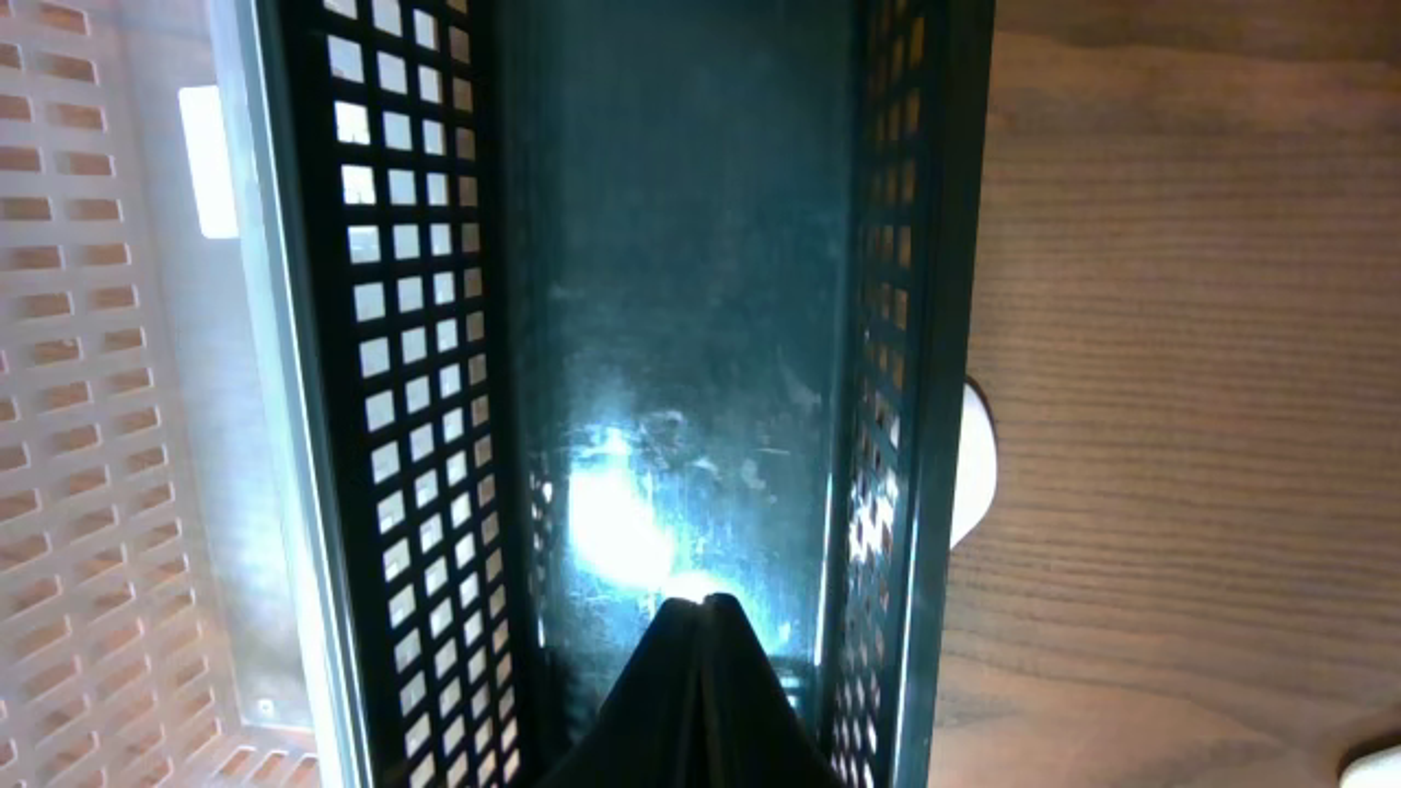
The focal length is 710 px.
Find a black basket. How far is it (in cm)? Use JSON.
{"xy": [629, 244], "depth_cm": 20.6}
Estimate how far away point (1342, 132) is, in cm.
18.1
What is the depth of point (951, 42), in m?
0.117
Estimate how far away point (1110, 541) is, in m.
0.213
